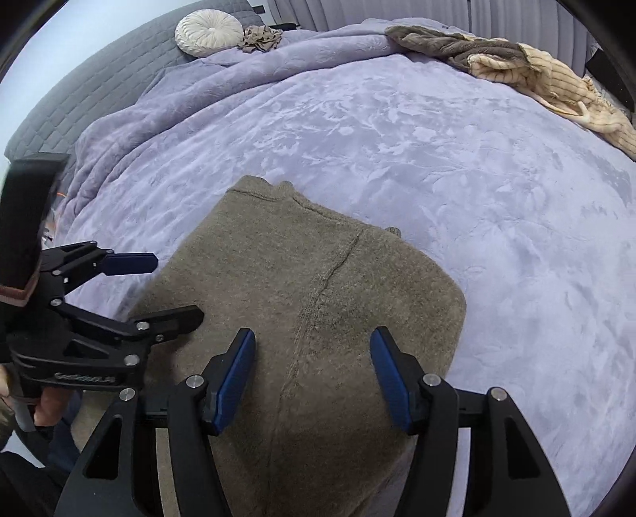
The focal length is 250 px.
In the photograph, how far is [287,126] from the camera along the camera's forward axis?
0.981 feet

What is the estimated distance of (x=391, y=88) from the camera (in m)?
0.288

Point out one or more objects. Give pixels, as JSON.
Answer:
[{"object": "round cushion", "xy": [209, 31]}, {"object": "crumpled cloth", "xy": [260, 38]}]

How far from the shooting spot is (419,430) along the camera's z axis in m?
0.060

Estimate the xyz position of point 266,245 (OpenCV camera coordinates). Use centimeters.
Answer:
(-3.1, -1.8, 16.8)

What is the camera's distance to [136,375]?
0.281 ft

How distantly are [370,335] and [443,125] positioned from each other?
0.905ft

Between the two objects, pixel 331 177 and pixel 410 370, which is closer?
pixel 410 370

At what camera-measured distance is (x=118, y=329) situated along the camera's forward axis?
0.097m

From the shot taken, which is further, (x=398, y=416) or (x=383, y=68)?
(x=383, y=68)

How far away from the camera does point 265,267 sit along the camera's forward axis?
0.158 m

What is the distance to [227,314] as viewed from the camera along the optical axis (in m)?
0.144

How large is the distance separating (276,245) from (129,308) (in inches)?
7.03

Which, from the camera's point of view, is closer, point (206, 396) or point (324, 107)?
point (206, 396)

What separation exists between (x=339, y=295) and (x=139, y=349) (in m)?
0.110

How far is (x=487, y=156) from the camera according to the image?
7.64 inches

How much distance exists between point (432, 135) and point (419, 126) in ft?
0.073

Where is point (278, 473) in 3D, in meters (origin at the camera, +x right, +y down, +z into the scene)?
(-0.015, 0.096, 0.087)
